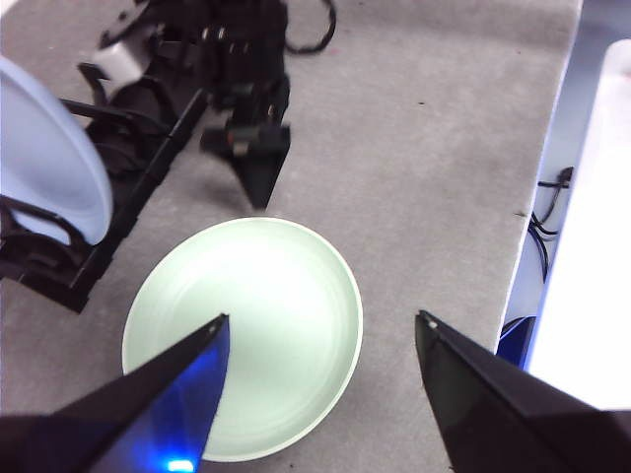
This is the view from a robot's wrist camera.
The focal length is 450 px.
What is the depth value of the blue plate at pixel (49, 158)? Depth: 40.2 centimeters.
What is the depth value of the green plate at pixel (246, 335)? Depth: 39.3 centimeters.
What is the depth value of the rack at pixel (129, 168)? Depth: 47.5 centimeters.
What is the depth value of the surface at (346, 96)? Depth: 50.2 centimeters.
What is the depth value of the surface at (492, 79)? Depth: 48.3 centimeters.
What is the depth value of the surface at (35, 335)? Depth: 42.7 centimeters.
